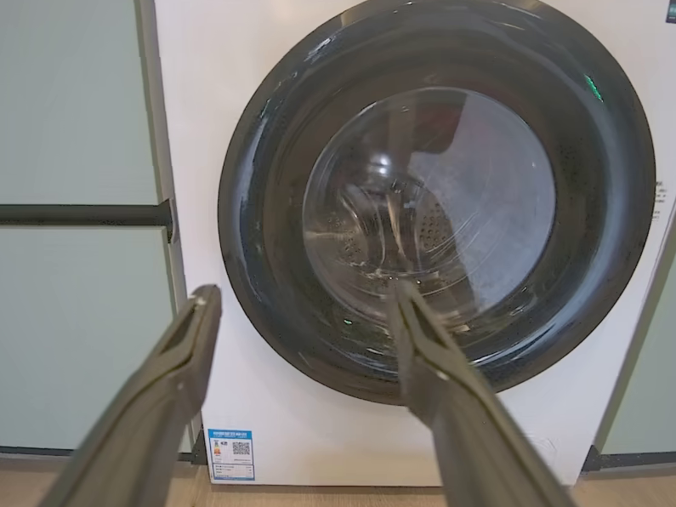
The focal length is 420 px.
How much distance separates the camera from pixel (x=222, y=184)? About 45 centimetres.
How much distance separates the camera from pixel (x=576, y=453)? About 69 centimetres.
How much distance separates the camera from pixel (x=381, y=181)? About 51 centimetres.
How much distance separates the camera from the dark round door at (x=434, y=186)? About 51 centimetres.
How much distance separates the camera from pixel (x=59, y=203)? About 49 centimetres.
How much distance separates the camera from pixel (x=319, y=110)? About 44 centimetres.
